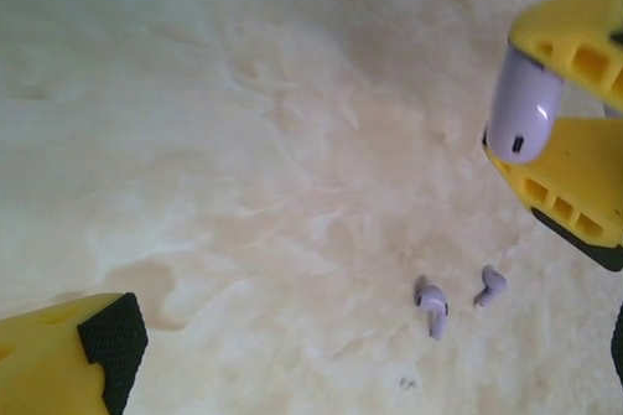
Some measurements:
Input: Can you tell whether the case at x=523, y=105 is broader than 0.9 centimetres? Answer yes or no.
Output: yes
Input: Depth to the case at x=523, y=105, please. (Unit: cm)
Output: 15.6 centimetres
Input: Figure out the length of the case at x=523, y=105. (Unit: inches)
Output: 1.4 inches
